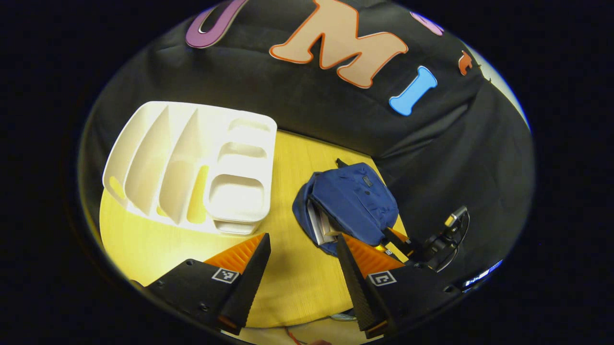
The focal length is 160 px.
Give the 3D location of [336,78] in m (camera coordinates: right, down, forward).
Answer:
(0.079, -0.307, 0.341)

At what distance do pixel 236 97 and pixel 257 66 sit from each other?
125 millimetres

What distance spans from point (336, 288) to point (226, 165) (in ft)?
1.325

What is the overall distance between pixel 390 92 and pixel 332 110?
0.702 feet

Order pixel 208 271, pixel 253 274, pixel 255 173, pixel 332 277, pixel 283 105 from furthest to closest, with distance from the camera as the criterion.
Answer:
1. pixel 283 105
2. pixel 332 277
3. pixel 255 173
4. pixel 253 274
5. pixel 208 271

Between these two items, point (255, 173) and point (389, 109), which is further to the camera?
point (389, 109)

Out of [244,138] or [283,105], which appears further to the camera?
[283,105]

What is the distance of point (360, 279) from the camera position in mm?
70

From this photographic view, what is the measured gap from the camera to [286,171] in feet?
1.479

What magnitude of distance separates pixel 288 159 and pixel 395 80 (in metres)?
0.458

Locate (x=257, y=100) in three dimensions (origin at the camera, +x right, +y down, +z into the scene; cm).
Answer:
(-14.8, -25.4, 38.5)

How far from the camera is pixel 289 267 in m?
0.284

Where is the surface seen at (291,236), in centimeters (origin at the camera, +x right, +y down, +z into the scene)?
(-3.9, 16.4, 33.6)

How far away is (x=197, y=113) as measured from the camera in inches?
8.73

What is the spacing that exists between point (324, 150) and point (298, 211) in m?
0.336

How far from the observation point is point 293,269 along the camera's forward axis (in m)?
0.286

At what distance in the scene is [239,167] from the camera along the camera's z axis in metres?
0.204

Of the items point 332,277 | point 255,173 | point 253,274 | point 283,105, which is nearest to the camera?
point 253,274

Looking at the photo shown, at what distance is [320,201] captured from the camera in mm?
323

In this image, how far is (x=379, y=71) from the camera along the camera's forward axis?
1.002ft

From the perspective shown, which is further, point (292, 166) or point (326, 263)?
point (292, 166)

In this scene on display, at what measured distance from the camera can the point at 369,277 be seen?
66mm

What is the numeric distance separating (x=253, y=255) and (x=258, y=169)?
0.146 meters
